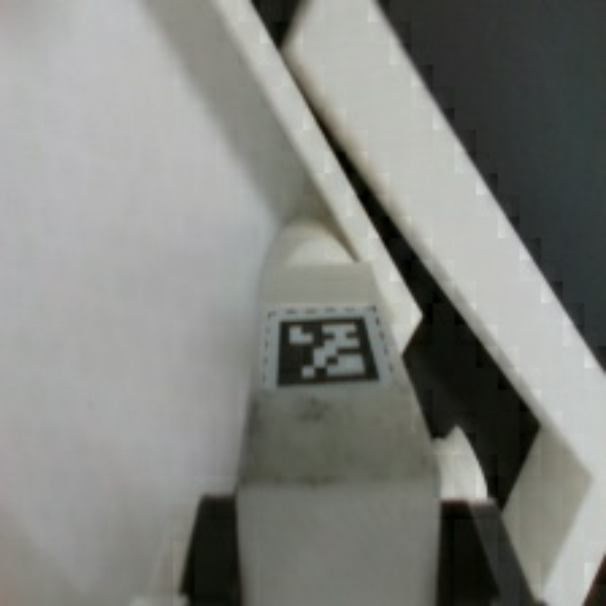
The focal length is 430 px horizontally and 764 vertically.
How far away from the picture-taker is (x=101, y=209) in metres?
0.146

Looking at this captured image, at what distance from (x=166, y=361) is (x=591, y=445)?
0.533 feet

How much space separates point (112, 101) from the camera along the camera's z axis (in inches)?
5.57

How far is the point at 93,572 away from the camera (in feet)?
0.537

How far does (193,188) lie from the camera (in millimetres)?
150

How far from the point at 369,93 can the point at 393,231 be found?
4.4 cm

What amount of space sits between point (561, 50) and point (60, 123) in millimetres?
186

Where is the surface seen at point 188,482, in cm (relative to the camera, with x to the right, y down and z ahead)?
(-4.6, 4.0, 16.6)

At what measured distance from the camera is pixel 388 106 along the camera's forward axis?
5.25 inches

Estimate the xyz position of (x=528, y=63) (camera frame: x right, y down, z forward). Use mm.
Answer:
(88, -52, 170)

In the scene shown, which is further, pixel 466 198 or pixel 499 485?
pixel 499 485

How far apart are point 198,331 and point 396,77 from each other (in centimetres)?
8.6

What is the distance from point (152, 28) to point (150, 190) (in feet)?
0.098

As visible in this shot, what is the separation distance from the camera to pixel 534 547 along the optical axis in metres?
0.178

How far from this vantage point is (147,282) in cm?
15.2

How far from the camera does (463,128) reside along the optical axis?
0.168 m

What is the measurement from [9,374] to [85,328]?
0.087 feet

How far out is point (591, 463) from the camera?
166mm

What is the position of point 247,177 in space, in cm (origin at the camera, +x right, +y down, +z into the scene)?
(-2.1, -2.5, 15.3)

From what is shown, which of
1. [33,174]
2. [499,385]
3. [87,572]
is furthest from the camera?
[499,385]

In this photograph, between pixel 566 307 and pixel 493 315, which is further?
pixel 566 307

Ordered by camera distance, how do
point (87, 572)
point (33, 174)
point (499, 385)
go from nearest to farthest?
point (33, 174), point (87, 572), point (499, 385)

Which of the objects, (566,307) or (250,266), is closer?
(250,266)
